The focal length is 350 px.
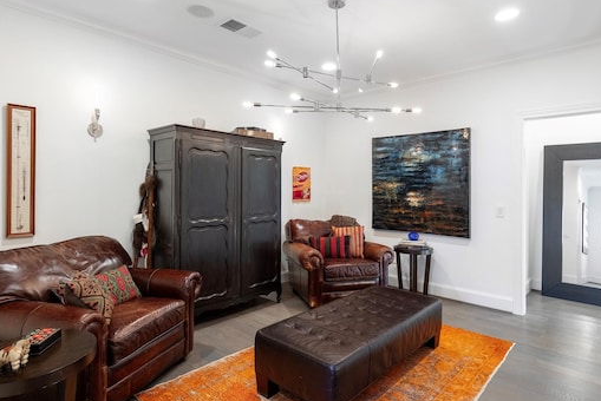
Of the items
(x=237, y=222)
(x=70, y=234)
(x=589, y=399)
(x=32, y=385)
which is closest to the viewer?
(x=32, y=385)

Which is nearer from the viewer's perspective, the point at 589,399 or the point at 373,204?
the point at 589,399

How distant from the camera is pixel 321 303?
399 cm

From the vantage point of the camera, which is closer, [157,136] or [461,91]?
[157,136]

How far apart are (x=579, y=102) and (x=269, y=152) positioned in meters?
3.31

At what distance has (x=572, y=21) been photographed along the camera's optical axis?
2.99 metres

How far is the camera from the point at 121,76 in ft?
11.2

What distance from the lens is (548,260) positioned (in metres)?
4.59

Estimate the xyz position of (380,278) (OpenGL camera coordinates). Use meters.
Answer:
(0.94, -0.91, -4.12)

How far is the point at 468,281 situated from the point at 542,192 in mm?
1645

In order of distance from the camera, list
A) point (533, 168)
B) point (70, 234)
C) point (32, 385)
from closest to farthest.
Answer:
point (32, 385) < point (70, 234) < point (533, 168)

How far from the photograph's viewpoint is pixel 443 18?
297cm

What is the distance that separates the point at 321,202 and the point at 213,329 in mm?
2790

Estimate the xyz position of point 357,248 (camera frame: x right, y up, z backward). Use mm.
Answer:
(708, -588, -4395)

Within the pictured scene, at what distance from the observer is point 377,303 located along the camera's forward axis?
2.99m

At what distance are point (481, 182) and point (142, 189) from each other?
151 inches

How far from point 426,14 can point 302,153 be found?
278cm

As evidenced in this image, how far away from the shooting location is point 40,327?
6.65 ft

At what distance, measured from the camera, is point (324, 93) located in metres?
5.40

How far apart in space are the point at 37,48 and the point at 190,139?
1424 millimetres

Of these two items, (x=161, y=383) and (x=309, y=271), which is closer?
(x=161, y=383)

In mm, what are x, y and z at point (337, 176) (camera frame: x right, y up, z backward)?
(588, 399, -5597)

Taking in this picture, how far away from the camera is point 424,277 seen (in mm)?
4508
